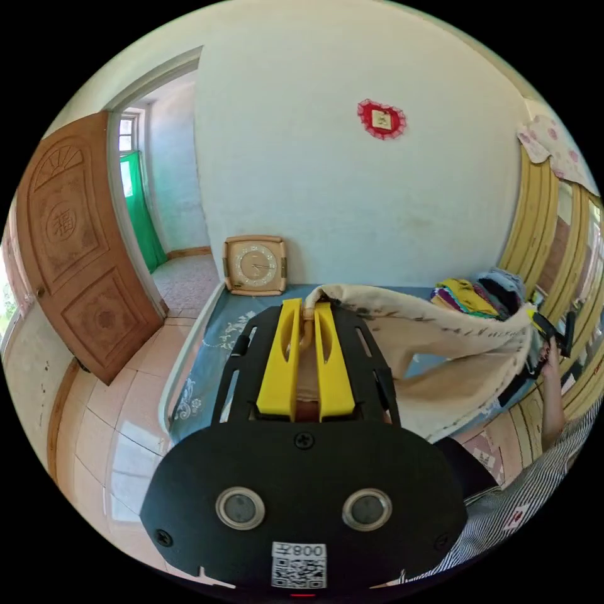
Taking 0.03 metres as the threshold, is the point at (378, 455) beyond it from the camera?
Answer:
yes
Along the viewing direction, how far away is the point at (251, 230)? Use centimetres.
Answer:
95.0 centimetres
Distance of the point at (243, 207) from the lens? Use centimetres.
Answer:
86.0 centimetres
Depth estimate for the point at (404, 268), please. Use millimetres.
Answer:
1117 millimetres
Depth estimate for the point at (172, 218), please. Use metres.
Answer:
2.357 metres
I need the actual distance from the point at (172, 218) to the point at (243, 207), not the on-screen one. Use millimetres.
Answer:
2676 millimetres
